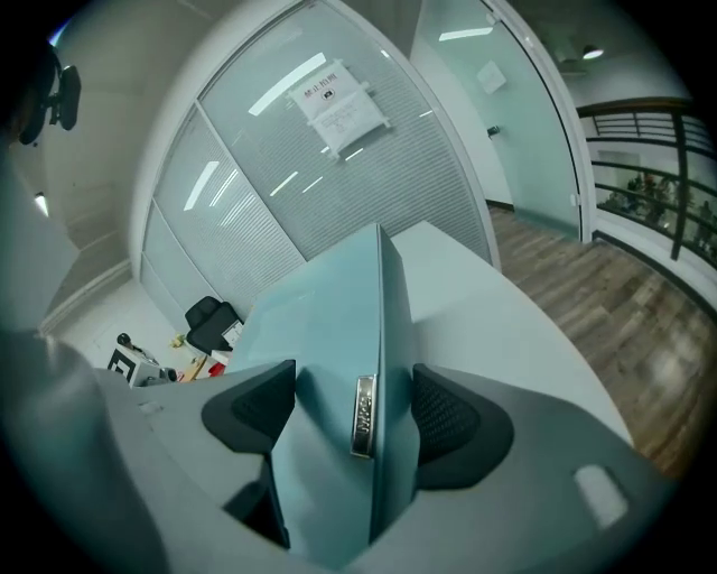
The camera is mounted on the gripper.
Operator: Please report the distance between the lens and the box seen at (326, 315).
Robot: 10.9 cm
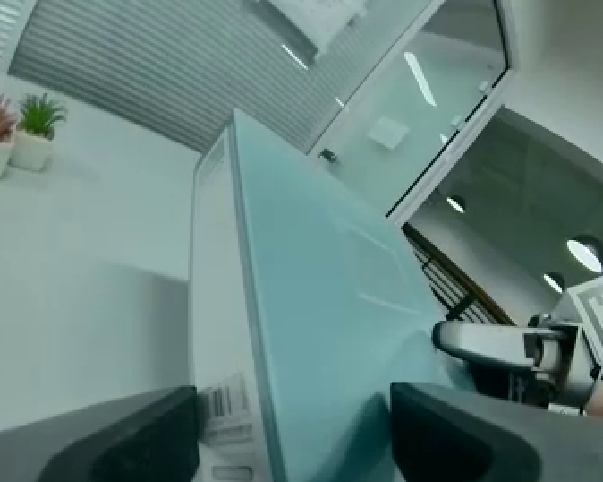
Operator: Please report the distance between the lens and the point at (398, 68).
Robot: 188.7 cm
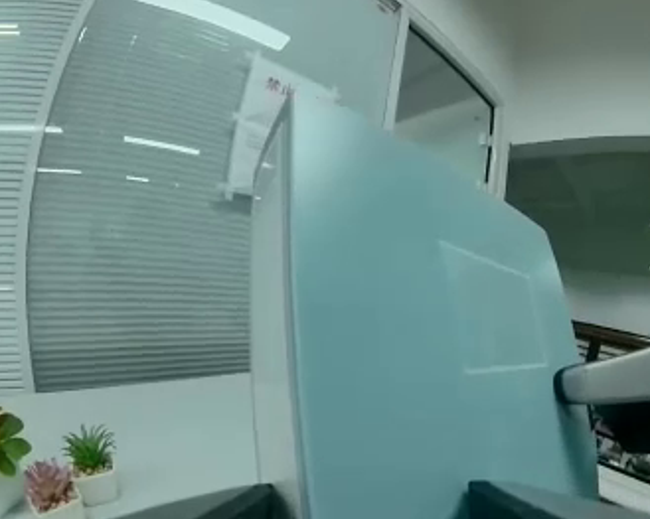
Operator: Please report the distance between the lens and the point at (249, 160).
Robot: 92.7 cm
